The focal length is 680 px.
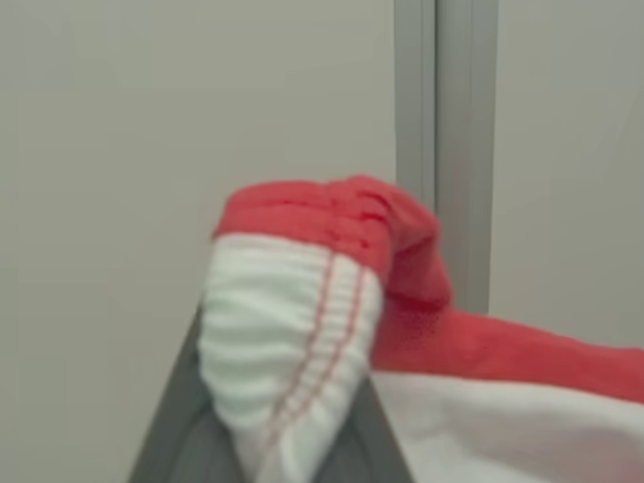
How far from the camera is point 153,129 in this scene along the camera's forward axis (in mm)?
363

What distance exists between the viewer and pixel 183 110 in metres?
0.37

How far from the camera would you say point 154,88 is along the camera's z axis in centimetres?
36.0

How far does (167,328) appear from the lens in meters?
0.39

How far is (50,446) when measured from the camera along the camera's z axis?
0.38m

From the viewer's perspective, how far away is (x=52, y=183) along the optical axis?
35.1 cm

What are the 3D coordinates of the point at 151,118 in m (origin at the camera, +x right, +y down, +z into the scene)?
(-0.092, -0.067, 0.362)

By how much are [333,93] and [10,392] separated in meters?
0.25

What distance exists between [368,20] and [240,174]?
0.12m

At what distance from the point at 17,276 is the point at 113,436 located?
0.355 feet

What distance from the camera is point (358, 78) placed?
39.8 centimetres

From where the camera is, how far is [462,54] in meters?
0.42

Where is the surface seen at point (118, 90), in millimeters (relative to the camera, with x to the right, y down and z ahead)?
(-109, -81, 354)

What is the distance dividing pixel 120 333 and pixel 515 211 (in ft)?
0.85

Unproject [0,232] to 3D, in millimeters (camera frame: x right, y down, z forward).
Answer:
(-169, -5, 348)

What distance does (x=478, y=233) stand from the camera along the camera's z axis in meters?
0.45

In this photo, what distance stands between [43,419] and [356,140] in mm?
239

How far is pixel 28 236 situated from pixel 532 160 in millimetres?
311
